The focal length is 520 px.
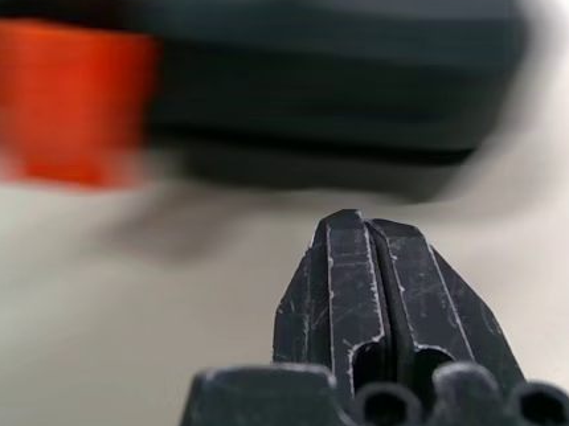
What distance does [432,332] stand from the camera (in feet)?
0.211

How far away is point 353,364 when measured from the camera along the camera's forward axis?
0.205 feet

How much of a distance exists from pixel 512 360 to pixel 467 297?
0.036 feet

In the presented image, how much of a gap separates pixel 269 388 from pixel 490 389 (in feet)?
0.082

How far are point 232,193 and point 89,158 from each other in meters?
0.044

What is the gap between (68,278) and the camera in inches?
5.64

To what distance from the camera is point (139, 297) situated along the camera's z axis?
0.465ft

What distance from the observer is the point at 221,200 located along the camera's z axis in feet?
0.524

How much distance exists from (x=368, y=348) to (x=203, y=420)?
0.070 ft

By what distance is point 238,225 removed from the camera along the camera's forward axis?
156 millimetres

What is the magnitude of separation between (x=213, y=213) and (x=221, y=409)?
0.103 m

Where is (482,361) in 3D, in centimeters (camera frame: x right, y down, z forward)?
(2.4, 1.8, 6.1)

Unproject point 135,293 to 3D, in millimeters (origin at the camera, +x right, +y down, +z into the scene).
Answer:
(-39, 21, 142)

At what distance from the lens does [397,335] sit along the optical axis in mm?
66

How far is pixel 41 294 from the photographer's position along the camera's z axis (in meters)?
0.142

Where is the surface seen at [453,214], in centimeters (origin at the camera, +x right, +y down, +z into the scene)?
(5.5, 0.1, 16.7)

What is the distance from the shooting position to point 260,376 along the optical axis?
0.199 feet

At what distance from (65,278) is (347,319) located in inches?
3.96
